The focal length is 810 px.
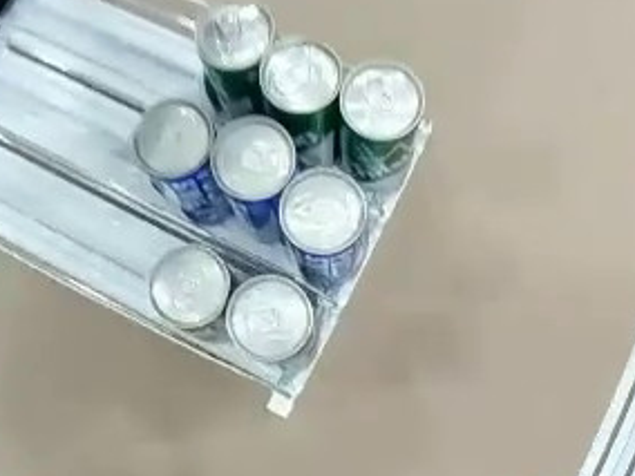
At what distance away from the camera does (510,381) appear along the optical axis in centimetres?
59.1

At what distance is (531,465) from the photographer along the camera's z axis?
1.895 feet

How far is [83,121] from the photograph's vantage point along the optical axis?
25.04 inches

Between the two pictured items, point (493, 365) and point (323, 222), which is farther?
point (493, 365)

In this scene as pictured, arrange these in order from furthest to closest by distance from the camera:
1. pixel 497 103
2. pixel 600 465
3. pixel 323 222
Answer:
pixel 600 465
pixel 497 103
pixel 323 222

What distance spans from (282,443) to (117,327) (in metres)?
0.155

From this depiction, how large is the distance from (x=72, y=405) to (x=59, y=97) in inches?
9.99

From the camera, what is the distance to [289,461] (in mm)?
583

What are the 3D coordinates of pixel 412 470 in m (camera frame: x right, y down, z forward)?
(0.072, 0.172, 0.580)

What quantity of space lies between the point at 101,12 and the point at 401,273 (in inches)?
13.18

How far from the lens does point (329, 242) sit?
0.471 meters

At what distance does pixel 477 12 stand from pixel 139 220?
326 millimetres

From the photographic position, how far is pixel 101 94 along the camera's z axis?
2.102 feet

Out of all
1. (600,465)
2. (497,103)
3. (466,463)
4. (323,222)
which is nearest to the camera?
(323,222)

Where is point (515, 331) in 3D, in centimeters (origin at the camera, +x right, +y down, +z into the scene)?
(15.1, 7.1, 59.9)

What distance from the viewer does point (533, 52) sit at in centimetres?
64.3

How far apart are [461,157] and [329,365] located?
0.629ft

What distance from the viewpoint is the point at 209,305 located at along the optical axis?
1.582ft

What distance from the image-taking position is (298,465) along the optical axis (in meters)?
0.583

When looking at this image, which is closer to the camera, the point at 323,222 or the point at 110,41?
the point at 323,222

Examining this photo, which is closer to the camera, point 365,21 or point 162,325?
point 162,325

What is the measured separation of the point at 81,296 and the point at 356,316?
215 millimetres

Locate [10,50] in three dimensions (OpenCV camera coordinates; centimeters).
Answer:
(-26.5, -16.5, 65.2)
